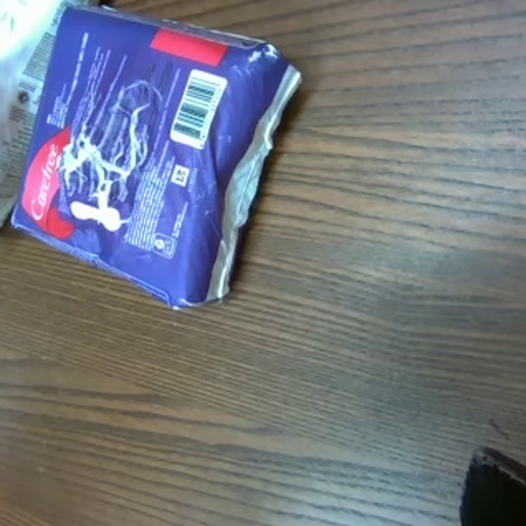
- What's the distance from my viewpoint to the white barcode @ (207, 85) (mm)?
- 241 millimeters
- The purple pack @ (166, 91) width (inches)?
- 4.8 inches
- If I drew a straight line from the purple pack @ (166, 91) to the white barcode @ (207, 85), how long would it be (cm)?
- 2.0 centimeters
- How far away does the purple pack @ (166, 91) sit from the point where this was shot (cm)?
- 24.8 centimeters
